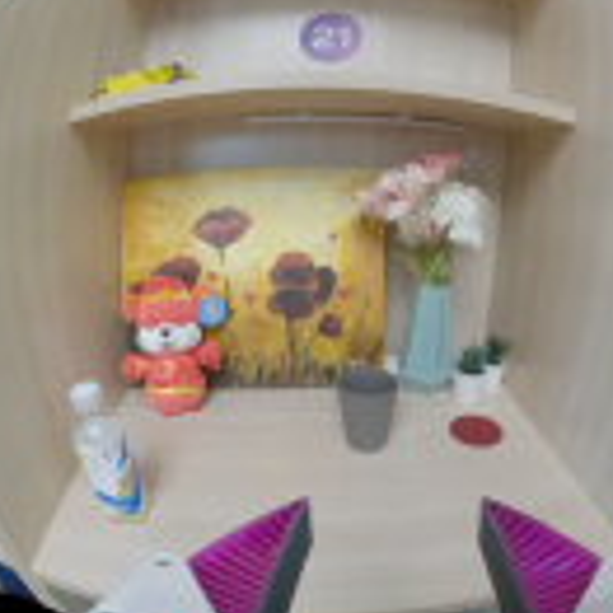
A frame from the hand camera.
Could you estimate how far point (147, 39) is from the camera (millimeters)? 659
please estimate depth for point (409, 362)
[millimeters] 684
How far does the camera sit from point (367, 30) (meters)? 0.651
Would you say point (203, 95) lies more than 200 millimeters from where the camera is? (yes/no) yes
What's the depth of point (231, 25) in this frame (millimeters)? 655
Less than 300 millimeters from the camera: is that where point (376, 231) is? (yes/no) no
